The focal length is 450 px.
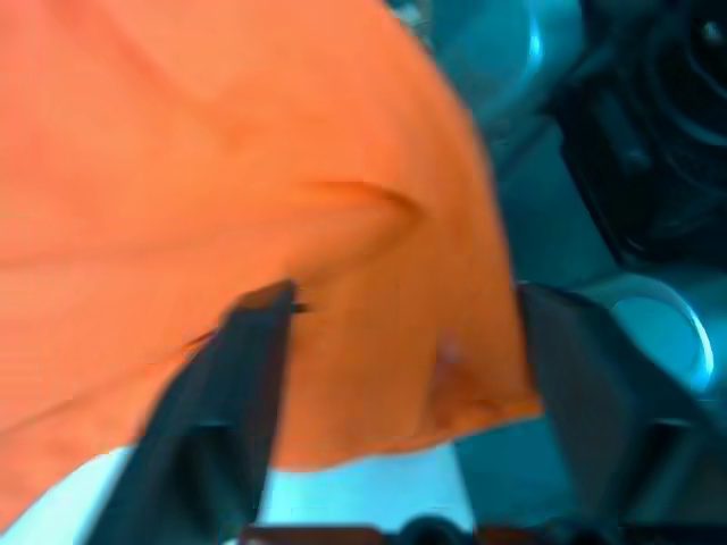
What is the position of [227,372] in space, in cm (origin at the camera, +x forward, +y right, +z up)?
(7.0, -2.0, -1.6)

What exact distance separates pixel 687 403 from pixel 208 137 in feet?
0.435

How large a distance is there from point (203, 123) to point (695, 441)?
14.0 cm

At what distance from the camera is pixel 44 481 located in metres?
0.149

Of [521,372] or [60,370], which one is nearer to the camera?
[521,372]

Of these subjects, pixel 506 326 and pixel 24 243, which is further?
pixel 24 243

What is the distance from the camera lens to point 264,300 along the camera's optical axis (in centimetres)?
8.8

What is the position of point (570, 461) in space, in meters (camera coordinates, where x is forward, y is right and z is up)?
(0.080, 0.038, -0.035)

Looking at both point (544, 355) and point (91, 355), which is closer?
point (544, 355)

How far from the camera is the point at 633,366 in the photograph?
69 millimetres

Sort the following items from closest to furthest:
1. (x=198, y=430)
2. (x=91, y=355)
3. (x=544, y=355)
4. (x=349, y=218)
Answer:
(x=198, y=430) → (x=544, y=355) → (x=349, y=218) → (x=91, y=355)

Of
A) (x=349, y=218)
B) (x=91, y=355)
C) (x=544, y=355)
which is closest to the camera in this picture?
(x=544, y=355)

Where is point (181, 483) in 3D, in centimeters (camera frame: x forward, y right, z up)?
(6.1, -2.4, -2.9)

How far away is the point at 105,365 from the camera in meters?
0.146

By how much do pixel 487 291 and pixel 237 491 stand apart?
61mm

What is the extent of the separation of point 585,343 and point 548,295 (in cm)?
1.5

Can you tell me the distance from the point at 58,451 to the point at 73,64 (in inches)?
5.42

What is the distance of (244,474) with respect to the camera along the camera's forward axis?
6.7 cm

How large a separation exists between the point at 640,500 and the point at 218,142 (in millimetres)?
132

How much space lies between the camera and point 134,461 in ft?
0.195

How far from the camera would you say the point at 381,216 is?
0.356 feet

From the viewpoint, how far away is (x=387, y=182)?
10.7 cm

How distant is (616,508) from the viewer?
0.070 metres
